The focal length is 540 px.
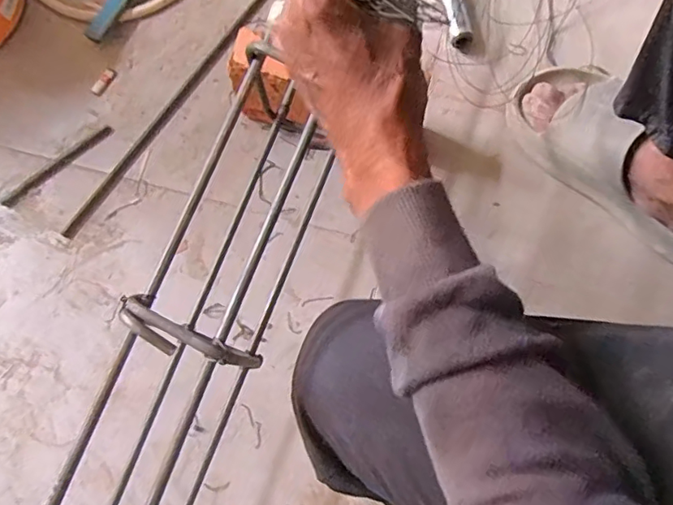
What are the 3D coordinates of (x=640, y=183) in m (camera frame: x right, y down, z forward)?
(0.289, -0.066, 0.512)

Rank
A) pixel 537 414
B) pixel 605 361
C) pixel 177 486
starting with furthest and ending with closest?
pixel 177 486 > pixel 605 361 > pixel 537 414

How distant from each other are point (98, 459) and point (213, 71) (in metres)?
0.428

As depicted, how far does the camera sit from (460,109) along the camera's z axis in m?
0.593

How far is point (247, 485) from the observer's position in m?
0.516

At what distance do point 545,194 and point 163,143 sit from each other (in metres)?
0.417

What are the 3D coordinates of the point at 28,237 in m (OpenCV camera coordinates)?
(-0.331, -0.016, 0.579)

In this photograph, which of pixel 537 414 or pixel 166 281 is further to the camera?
pixel 166 281

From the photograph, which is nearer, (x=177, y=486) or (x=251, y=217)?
(x=177, y=486)

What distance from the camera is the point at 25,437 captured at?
0.534 metres

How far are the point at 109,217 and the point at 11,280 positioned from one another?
119 millimetres

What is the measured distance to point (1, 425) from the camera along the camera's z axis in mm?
538

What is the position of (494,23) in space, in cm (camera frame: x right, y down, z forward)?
(17.7, -25.5, 60.4)

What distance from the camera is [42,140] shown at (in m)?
0.604

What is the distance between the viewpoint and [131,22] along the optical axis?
63.3 cm

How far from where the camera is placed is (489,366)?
253 mm

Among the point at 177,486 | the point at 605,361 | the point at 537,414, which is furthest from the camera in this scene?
the point at 177,486

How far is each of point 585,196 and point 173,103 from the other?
0.460 meters

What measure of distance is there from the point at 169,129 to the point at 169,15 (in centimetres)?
14.6

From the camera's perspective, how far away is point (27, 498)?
0.516 m

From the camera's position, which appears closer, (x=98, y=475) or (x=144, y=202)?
(x=98, y=475)

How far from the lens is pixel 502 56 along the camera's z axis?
2.003 feet

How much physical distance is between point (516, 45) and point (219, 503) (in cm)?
57.7
